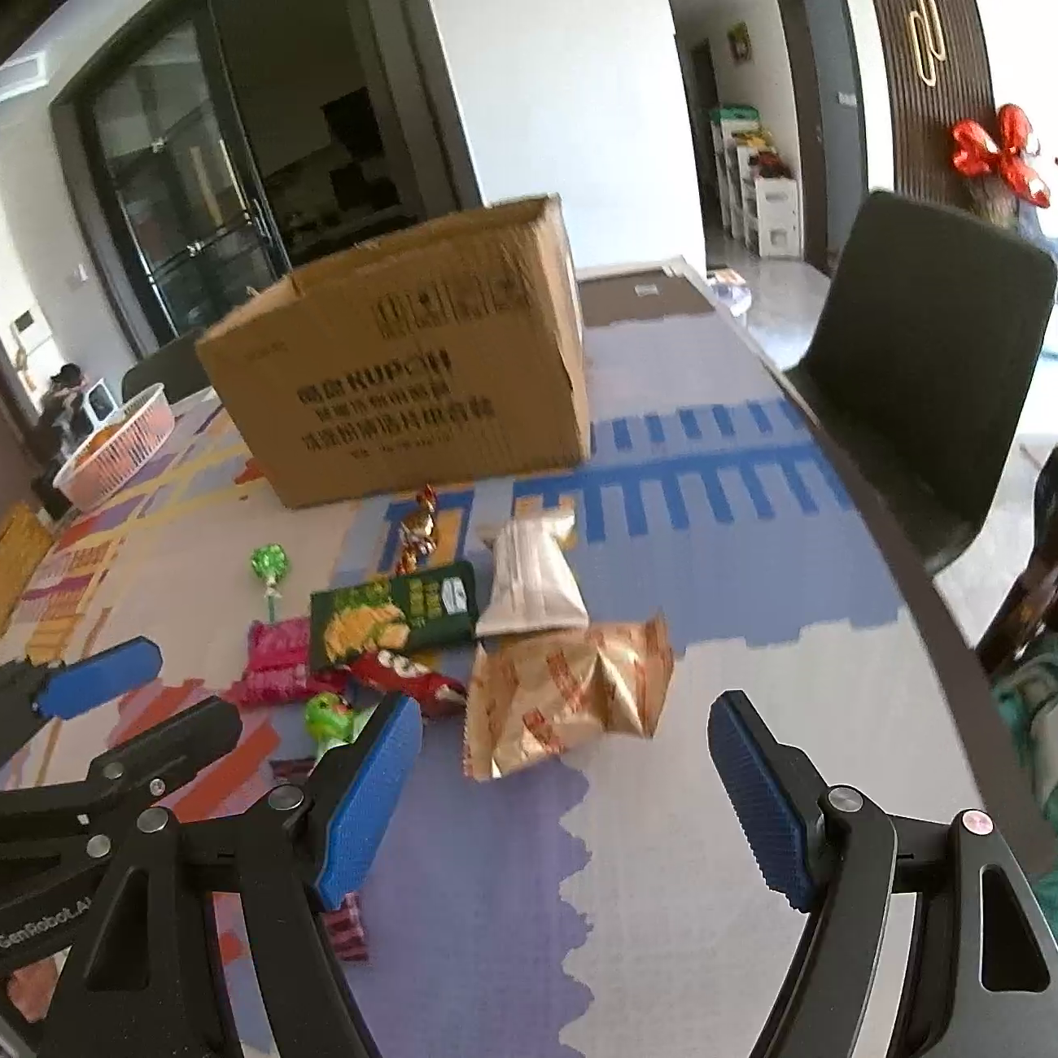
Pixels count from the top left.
[request] Give me the longest visible dimension of the orange-brown packet at (550,692). In metres, please.
[reply] 0.076 m.
[request] will need to grip the orange-brown packet at (550,692), how wide is it
In metres, please.
[reply] 0.042 m.
[request] What is the depth value of the green packet at (428,608), in metres?
[reply] 0.231 m.
[request] Farther one, the orange-brown packet at (550,692) or the white packet at (537,592)?
[reply] The white packet.
